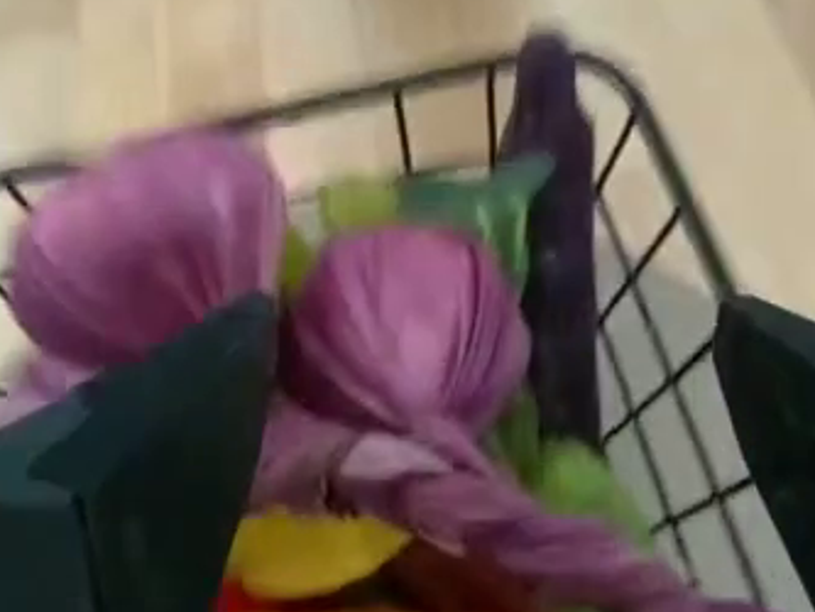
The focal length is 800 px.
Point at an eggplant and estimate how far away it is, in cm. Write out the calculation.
Pixel: (547, 126)
Endpoints: (543, 32), (554, 436)
Apparent size = √((554 - 543)² + (436 - 32)²) = 404 px
Physical size ≈ 10.5 cm
Depth = focal length · physical size / apparent size = 800 · 10.5 / 404 = 20.8 cm
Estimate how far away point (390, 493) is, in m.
0.132
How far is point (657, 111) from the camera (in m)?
0.346
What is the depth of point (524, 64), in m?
0.201
